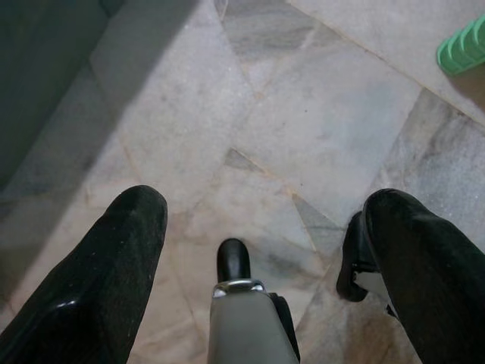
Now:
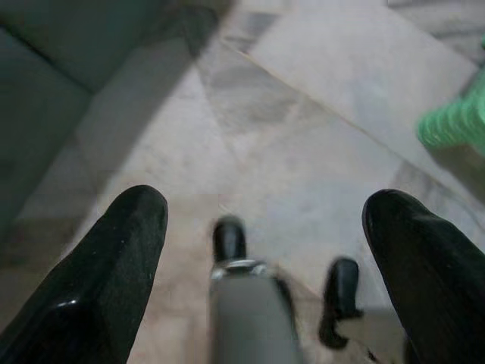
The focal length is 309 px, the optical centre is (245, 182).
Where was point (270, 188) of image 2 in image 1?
[286, 116]
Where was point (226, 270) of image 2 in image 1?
moved
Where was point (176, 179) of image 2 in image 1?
[192, 107]
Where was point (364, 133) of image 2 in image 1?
[382, 60]
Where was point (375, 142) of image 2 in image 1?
[393, 69]
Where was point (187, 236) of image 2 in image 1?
[204, 164]
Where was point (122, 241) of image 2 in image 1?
on the gripper
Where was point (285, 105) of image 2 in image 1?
[301, 32]
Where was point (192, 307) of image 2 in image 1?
[210, 234]
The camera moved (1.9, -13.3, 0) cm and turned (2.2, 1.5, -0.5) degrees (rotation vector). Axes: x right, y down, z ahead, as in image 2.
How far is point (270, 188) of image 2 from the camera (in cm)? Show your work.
Same point in image 1: (286, 116)
Lens distortion: small
Corrected for the turn = (286, 116) rotated by (-2.2, -1.5, 0.5) degrees = (278, 129)
Disparity in y = 129 - 188 = -59 px
Pixels from centre = 129 - 182 = -53 px
Depth = (focal length * move down - pixels from centre * move ahead) / disparity = (309 * (-13.3) - (-53) * 0) / (-59) = (-4109.7 - 0) / (-59) = -4109.7 / (-59) = 69.7 cm
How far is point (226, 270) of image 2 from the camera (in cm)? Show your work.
Same point in image 1: it moved, so can't triangulate
Depth by eye ~ 34.5 cm
